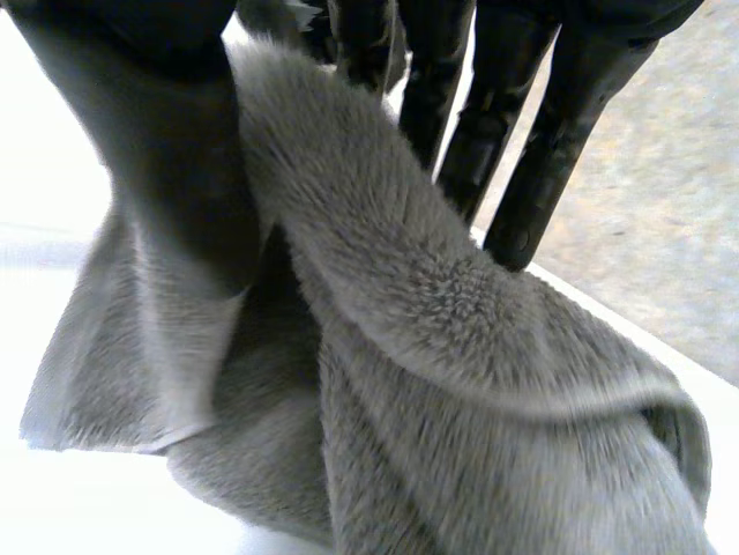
The surface at x=596, y=185 lies at a distance from the surface at x=685, y=161 of about 113 millimeters.
The camera sees the surface at x=581, y=201 at a depth of 670 millimeters.
From where the picture was taken, the surface at x=651, y=317 is about 596 millimeters away.
The distance separating the surface at x=596, y=131 and the surface at x=651, y=317 is roughly 273 millimeters.
